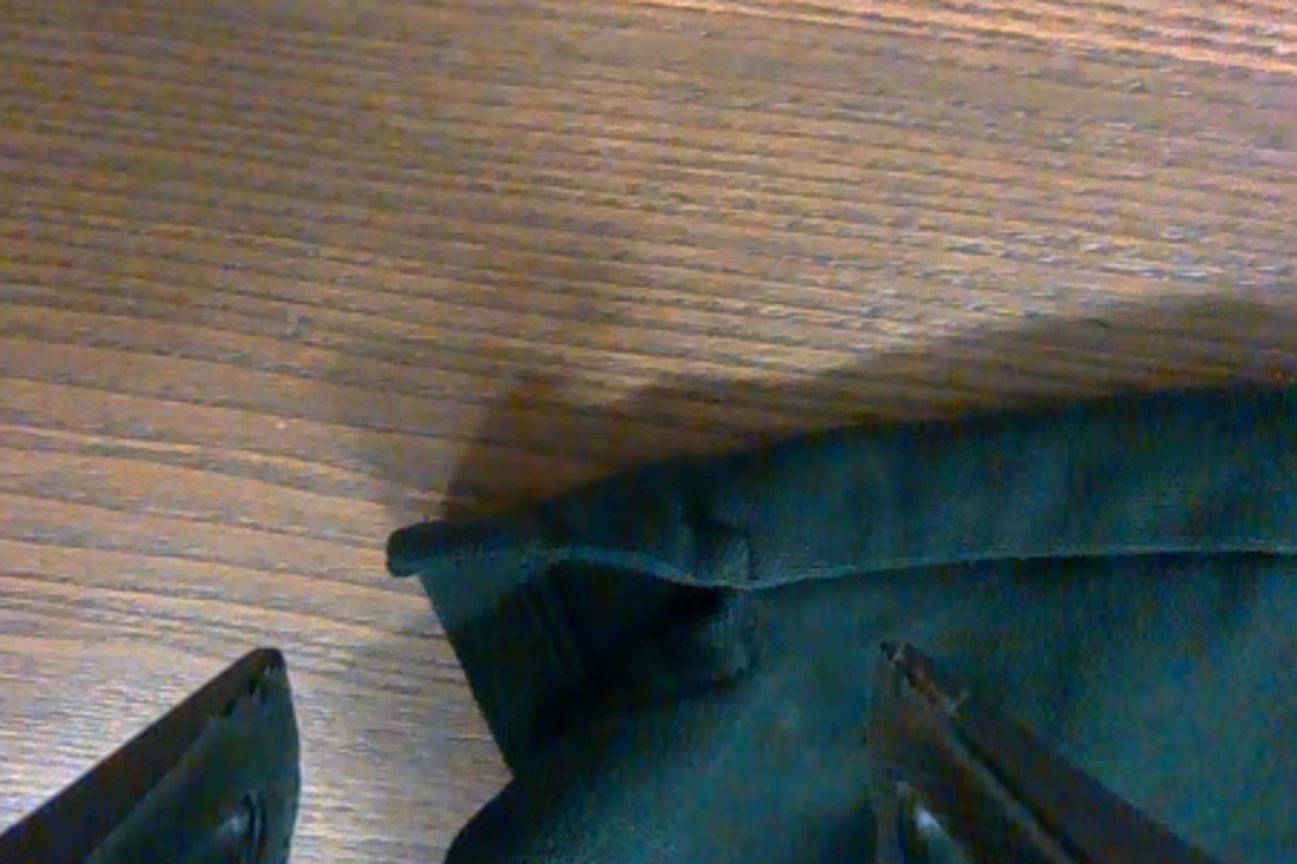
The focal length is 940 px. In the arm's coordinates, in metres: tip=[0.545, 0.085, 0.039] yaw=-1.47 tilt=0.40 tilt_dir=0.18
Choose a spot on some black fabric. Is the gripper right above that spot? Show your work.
Black fabric: at (1189, 566)
Where the gripper would land: (590, 587)
Error right in the picture ≈ 0.086 m
Error up in the picture ≈ 0.004 m
Picture right, in the arm's axes = (cos(yaw), sin(yaw)) = (cos(-1.47), sin(-1.47)) = (0.101, -0.995)
Picture up, in the arm's axes = (-sin(yaw), cos(yaw)) = (0.995, 0.101)
Move = error right × picture right + error up × picture up = 0.086 × (0.101, -0.995) + 0.004 × (0.995, 0.101) = (0.013, -0.085) m
New position = tip + move = (0.545, 0.085) + (0.013, -0.085) = (0.558, 0.000) m
Distance to move = √(0.013² + (-0.085)²) = 0.086 m
Lined up (within 0.02 m)? 0.086 ≥ 0.02, so no
